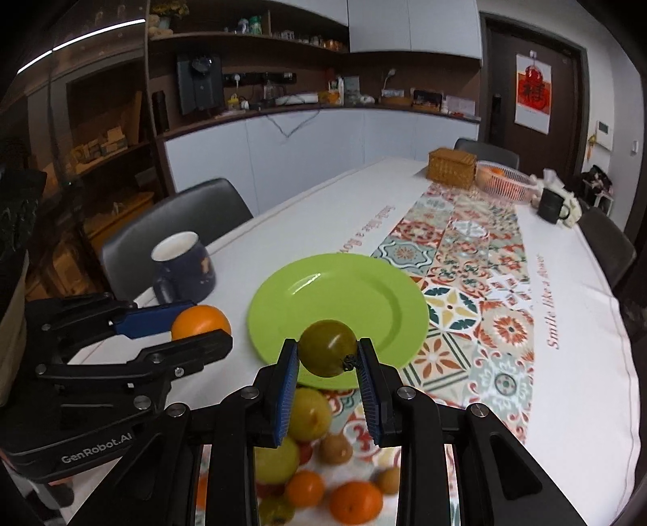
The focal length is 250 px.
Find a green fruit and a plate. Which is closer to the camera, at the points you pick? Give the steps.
Green fruit: at (311, 417), depth ≈ 17.7 cm
Plate: at (364, 293), depth ≈ 34.0 cm
Depths: 17.7 < 34.0
Closer to the camera: green fruit
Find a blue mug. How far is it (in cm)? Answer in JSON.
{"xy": [185, 269], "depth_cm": 30.5}
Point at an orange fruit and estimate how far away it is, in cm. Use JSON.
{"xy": [201, 318], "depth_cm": 13.3}
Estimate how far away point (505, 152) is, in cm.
91.6
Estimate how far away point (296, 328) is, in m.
0.298
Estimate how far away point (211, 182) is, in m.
0.524
